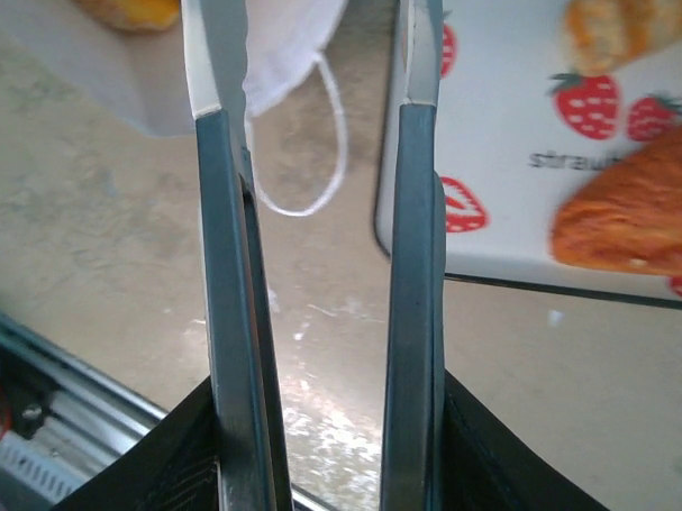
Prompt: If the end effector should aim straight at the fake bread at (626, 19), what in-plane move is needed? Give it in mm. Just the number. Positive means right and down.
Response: [204, -68]

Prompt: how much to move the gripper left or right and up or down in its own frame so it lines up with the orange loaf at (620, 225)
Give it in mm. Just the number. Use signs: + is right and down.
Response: [203, 59]

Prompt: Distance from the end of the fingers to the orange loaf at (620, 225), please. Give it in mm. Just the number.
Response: 296

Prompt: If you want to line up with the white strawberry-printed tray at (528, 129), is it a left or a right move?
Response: right

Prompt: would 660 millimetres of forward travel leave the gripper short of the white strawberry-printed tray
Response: No.

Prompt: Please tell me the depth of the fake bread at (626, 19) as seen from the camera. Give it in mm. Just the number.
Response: 300

